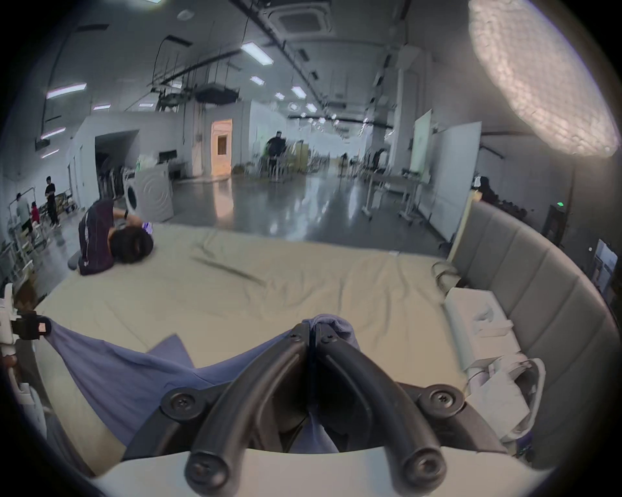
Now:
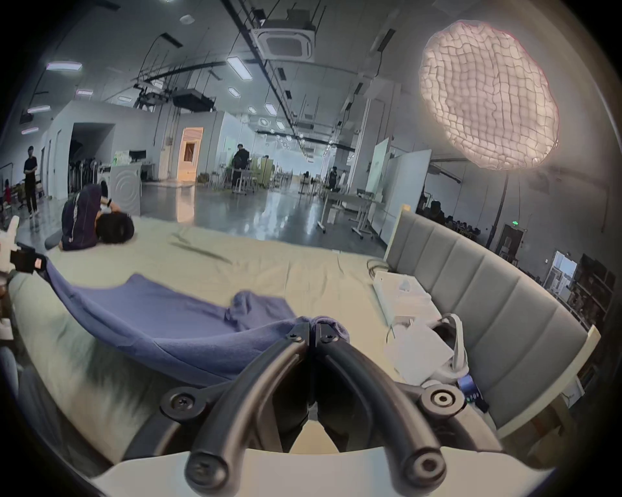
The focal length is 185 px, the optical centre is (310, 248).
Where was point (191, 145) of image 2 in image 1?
[223, 138]
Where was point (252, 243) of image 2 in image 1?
[291, 250]
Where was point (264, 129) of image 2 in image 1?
[295, 114]
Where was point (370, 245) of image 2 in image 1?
[419, 232]
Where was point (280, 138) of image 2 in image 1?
[312, 122]
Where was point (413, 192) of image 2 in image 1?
[465, 170]
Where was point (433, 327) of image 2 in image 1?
[515, 378]
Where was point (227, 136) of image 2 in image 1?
[258, 125]
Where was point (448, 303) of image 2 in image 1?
[530, 332]
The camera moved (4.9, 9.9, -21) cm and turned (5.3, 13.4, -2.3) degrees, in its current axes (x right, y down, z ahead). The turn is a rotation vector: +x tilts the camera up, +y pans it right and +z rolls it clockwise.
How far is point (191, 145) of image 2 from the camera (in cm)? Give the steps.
Match in image 1: (223, 138)
Lens distortion: too large to triangulate
Estimated depth ≈ 573.8 cm
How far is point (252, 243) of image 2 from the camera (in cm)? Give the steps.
Match in image 1: (291, 250)
Lens distortion: small
Without the rotation = (291, 250) rotated by (-5.3, -13.4, 2.3) degrees = (245, 266)
Parallax in y = 266 - 243 = 23 px
Pixels from centre = 266 - 248 = 18 px
Depth = (focal length × move down - pixels from centre × move ahead) / parallax = (185 × 9.9 - 18 × (-21)) / 23 = (1831.5 - (-378)) / 23 = 2209.5 / 23 = 96.1 cm
